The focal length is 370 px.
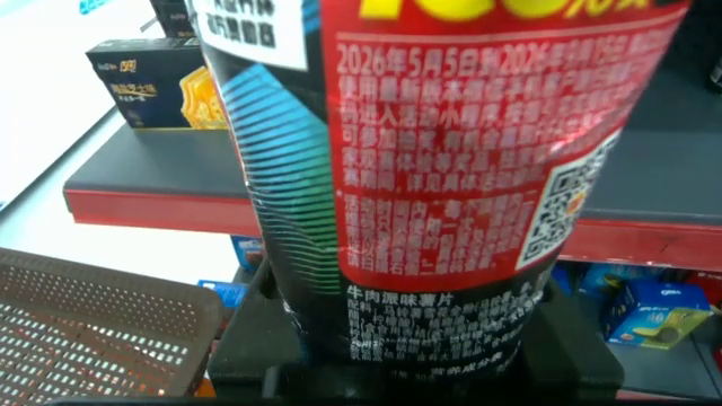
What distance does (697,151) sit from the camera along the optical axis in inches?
14.73

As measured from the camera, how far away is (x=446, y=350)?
0.06m

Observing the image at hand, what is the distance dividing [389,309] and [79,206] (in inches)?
17.47

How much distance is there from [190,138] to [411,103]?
43.8 cm

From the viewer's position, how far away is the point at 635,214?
326 millimetres

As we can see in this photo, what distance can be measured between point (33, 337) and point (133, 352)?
10.9cm

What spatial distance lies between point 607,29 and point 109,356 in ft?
1.44

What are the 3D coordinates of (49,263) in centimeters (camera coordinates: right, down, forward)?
(-30.2, 5.5, 35.2)

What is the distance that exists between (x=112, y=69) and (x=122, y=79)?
12mm

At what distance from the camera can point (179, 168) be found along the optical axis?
1.276 feet

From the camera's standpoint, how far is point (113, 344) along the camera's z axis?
1.169 feet

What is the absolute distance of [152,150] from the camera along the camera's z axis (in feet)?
1.35

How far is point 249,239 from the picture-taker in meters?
0.68

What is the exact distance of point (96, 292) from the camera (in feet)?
1.13

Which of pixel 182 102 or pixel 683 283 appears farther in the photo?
pixel 683 283

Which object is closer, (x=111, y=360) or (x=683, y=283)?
(x=111, y=360)

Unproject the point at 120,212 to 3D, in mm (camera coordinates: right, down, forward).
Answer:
(-255, 7, 385)

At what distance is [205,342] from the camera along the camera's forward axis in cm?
31.0

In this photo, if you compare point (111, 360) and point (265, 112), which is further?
point (111, 360)

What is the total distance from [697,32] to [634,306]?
38.3 cm

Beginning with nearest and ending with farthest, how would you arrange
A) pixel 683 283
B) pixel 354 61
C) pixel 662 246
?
pixel 354 61
pixel 662 246
pixel 683 283

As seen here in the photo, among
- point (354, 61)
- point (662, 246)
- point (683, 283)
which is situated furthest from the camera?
point (683, 283)

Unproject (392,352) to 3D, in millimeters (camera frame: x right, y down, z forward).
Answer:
(5, 25, 65)
